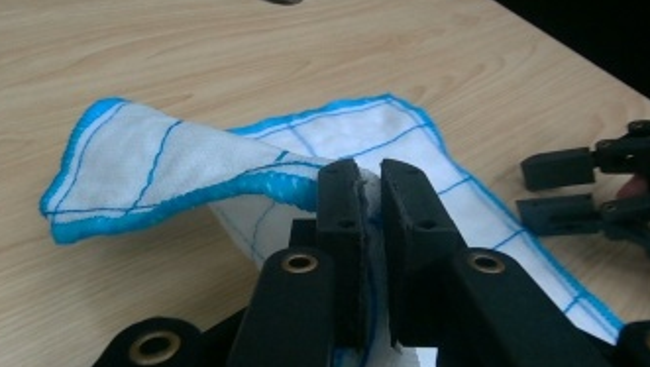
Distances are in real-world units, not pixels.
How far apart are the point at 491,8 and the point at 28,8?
0.439 meters

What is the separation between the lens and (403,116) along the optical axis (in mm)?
289

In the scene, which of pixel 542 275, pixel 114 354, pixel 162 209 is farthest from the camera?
pixel 542 275

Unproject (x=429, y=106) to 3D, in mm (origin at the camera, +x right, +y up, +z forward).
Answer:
(78, 58, 320)

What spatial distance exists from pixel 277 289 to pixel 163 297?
0.454 feet

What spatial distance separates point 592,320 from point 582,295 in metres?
0.015

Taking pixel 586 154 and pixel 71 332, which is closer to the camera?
pixel 71 332

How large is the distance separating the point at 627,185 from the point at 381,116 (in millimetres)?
157

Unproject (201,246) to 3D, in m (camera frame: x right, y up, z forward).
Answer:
(-0.059, -0.030, 0.204)

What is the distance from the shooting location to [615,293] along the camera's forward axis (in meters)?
0.238

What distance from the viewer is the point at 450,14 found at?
0.440m

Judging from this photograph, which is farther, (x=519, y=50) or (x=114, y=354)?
(x=519, y=50)

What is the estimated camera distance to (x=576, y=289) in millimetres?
232

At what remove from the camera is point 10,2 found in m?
0.298

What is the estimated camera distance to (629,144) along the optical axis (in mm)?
245

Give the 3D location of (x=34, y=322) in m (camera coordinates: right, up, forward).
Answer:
(-0.114, -0.055, 0.167)

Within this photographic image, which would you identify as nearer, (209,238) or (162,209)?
(162,209)

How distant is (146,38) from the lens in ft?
0.997

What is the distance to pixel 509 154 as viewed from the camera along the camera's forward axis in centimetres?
30.4

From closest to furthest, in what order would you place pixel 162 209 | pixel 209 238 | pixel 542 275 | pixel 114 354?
pixel 114 354 < pixel 162 209 < pixel 209 238 < pixel 542 275

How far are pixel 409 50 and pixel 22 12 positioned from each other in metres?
0.294

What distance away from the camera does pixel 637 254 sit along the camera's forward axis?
26.1cm

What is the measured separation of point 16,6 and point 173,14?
0.342 feet
